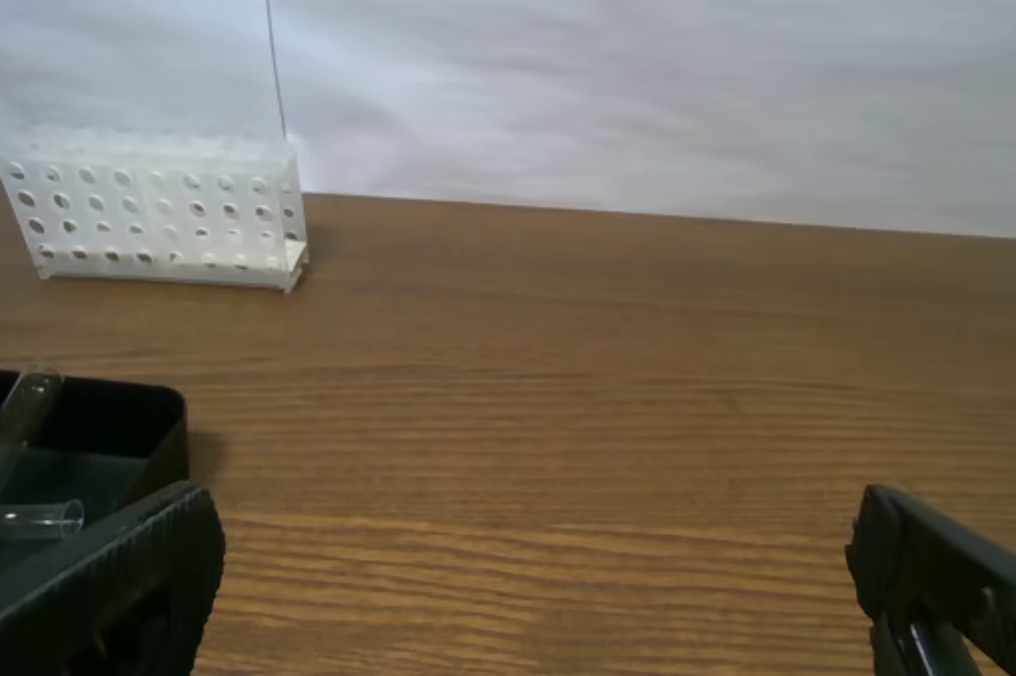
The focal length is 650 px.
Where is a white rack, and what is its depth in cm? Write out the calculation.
Pixel: (166, 206)
Opposite edges: (10, 200), (301, 215)
Size in pixels = sqrt((301 - 10)**2 + (215 - 200)**2) = 291 px
True size ~ 18.6 cm
Depth = focal length * true size / size in pixels = 650 * 18.6 / 291 = 41.5 cm
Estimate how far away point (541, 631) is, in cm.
26.3
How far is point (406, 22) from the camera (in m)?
0.54
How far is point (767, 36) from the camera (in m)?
0.56
